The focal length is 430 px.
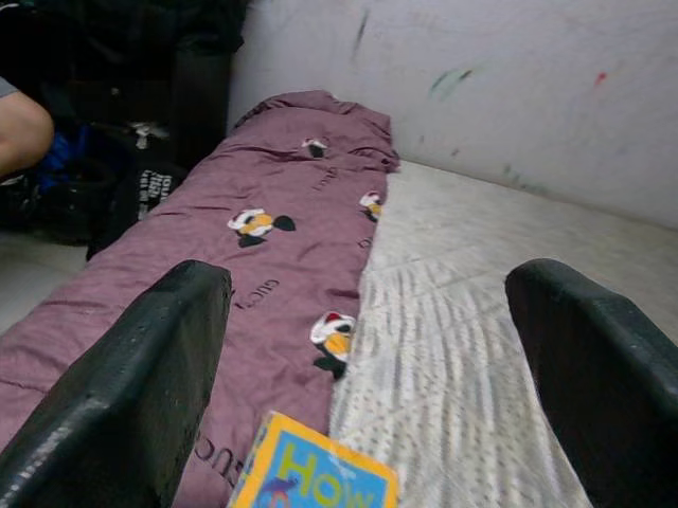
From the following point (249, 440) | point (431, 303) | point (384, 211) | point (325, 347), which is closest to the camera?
point (249, 440)

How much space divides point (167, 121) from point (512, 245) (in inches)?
36.37

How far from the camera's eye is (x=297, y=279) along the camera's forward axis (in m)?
0.721

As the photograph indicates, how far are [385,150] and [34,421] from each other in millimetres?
1258

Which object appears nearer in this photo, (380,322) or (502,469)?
(502,469)

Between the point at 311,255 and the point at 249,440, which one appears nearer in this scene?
the point at 249,440

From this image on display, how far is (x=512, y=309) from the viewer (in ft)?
0.345

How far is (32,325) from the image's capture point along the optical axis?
1.802 feet

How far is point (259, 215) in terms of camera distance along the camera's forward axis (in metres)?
0.871

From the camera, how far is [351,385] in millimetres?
579

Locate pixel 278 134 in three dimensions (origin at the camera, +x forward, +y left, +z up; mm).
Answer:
(1165, 162, 307)

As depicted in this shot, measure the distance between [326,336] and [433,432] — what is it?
0.189 meters

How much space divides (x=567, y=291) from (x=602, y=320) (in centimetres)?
1.0

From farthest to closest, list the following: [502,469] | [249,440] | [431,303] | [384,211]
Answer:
1. [384,211]
2. [431,303]
3. [502,469]
4. [249,440]

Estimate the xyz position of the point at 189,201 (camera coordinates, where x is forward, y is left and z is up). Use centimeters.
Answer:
(87.4, 30.0, 9.6)

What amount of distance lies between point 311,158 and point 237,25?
0.404m

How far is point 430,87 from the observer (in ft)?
4.333

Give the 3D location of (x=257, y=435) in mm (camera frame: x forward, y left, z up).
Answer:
(447, 83, -191)

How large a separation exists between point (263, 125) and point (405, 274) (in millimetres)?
625

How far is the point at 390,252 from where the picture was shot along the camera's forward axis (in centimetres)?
89.5

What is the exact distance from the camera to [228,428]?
17.34 inches

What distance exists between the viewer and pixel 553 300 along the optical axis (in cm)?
8.4

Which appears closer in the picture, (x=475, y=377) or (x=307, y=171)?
(x=475, y=377)
